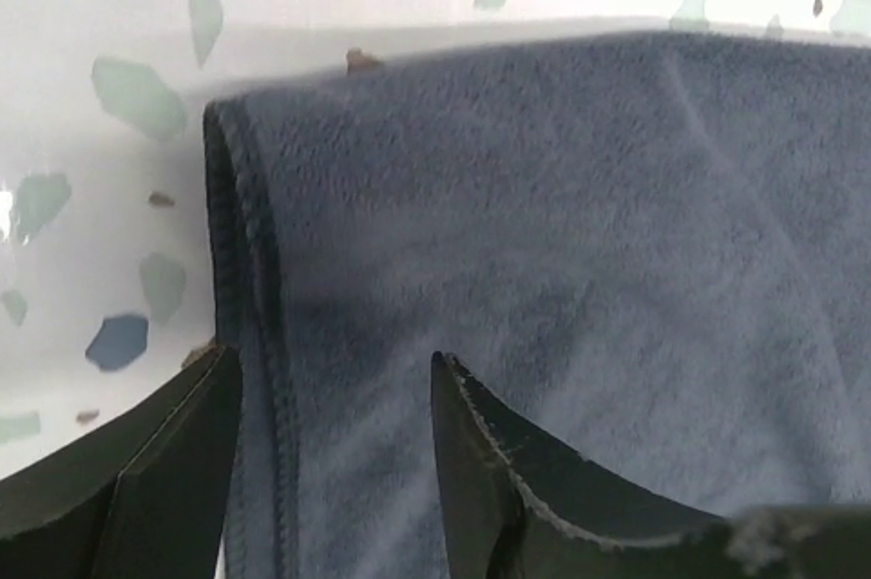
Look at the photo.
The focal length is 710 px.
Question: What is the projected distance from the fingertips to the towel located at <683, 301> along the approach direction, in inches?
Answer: around 1.4 in

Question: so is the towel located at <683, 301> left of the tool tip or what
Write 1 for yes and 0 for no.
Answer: 0

